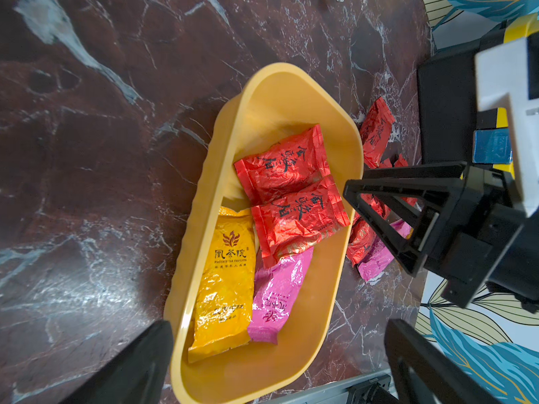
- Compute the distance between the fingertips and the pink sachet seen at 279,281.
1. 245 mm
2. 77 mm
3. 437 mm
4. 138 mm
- 4. 138 mm
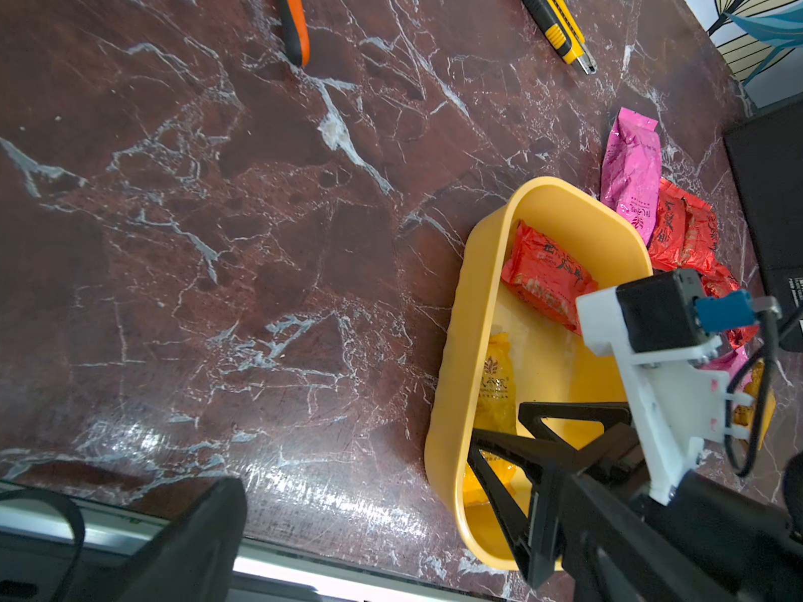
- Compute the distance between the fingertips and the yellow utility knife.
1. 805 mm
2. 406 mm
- 2. 406 mm
